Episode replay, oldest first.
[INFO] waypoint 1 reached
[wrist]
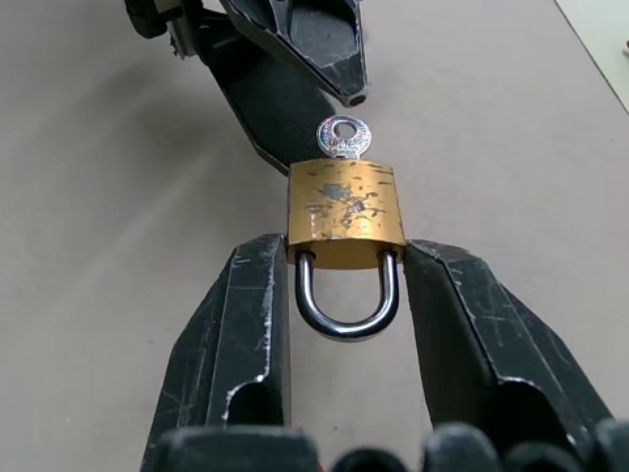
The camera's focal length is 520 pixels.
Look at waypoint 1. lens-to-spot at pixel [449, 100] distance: 276 millimeters
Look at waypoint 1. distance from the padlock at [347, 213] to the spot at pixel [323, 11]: 44 millimeters
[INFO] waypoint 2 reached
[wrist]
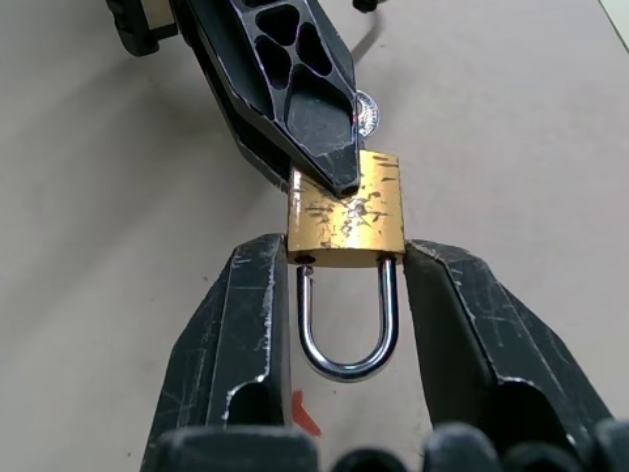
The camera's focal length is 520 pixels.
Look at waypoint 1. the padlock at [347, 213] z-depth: 104 millimeters
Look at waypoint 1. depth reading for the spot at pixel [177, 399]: 61 millimeters
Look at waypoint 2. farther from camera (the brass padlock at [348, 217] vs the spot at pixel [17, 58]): the spot at pixel [17, 58]
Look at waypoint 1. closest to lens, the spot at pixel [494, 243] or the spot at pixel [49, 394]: the spot at pixel [49, 394]
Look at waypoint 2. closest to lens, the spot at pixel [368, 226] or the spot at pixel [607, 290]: the spot at pixel [368, 226]
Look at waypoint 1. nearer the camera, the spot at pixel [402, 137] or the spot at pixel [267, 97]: the spot at pixel [267, 97]
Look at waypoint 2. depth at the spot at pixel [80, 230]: 166 millimeters
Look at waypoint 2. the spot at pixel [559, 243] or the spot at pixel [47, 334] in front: the spot at pixel [47, 334]
